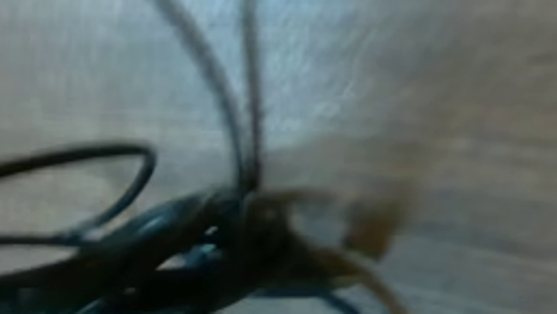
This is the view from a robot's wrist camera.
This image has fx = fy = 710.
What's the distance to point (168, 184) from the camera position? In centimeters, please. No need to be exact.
~22 cm
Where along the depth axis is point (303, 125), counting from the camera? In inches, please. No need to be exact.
~8 in
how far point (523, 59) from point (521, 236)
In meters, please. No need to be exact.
~0.04 m
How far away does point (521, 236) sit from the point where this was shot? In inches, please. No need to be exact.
~6 in
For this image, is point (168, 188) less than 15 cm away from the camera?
no
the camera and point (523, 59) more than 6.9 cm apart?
yes
